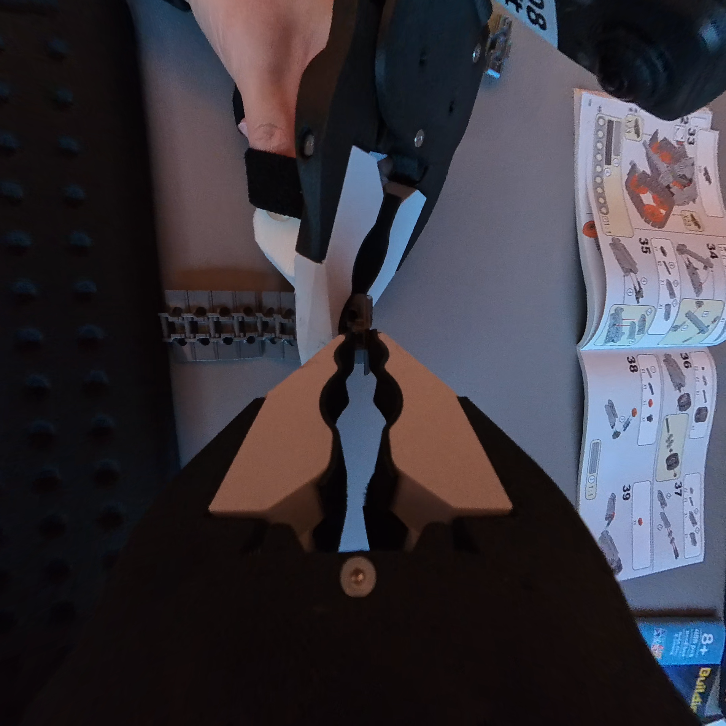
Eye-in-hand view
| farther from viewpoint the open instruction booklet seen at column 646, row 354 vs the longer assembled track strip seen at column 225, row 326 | the open instruction booklet |
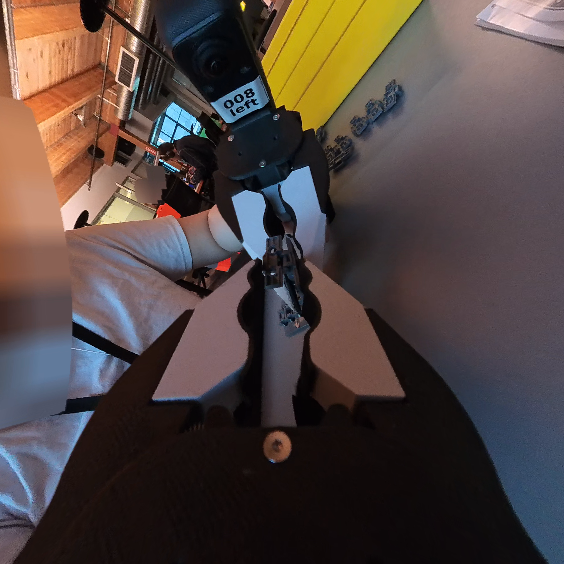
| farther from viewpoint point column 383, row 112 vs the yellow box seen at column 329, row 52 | the yellow box seen at column 329, row 52 |
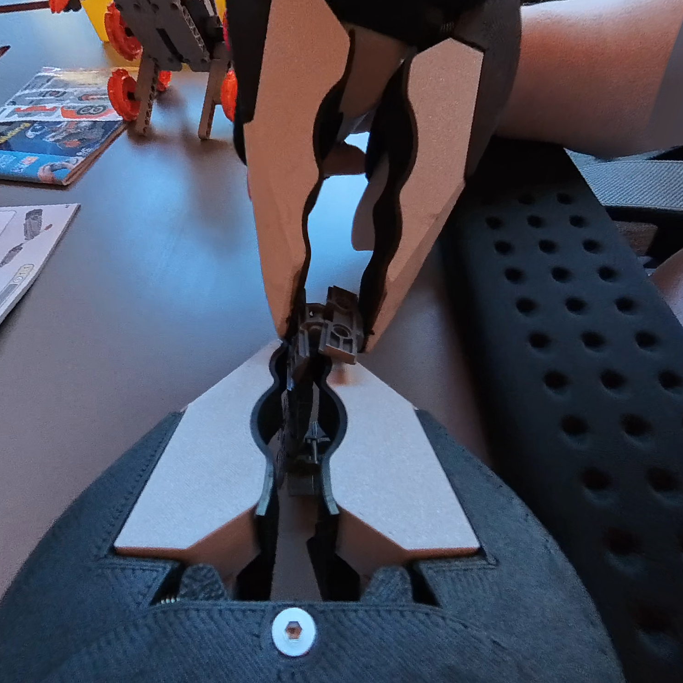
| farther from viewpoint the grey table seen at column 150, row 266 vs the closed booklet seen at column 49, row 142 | the closed booklet |
